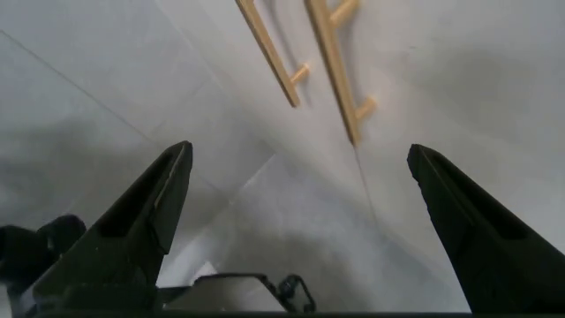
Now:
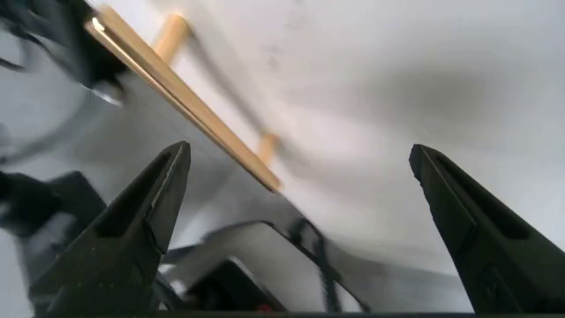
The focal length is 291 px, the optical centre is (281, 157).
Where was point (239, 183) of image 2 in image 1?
[238, 210]
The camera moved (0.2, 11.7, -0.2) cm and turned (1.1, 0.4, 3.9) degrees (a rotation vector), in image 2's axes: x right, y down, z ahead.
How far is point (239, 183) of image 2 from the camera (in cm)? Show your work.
Match in image 1: (238, 210)
Lens distortion: small
With the camera's turn undone = (238, 210) rotated by (-1.1, -0.4, -3.9) degrees = (240, 219)
Parallax in y = 219 - 183 = 36 px
Pixels from centre = 219 - 157 = 62 px
Depth = (focal length * move down - pixels from centre * move ahead) / parallax = (291 * 11.7 - 62 * (-0.2)) / 36 = (3404.7 - (-12.4)) / 36 = 3417.1 / 36 = 94.9 cm
